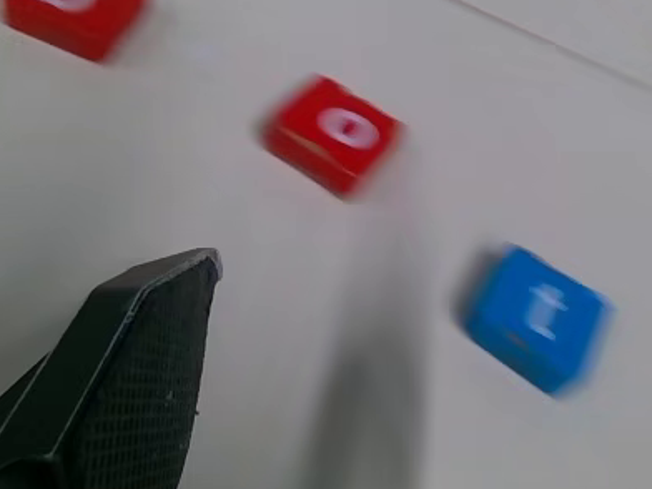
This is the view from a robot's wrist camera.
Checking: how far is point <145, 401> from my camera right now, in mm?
It's roughly 73 millimeters from the lens.
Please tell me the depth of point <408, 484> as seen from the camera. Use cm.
Its depth is about 13.9 centimeters.
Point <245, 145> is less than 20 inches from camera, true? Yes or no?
yes
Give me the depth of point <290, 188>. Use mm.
182 millimeters from the camera.
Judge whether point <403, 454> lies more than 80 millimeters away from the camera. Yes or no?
yes
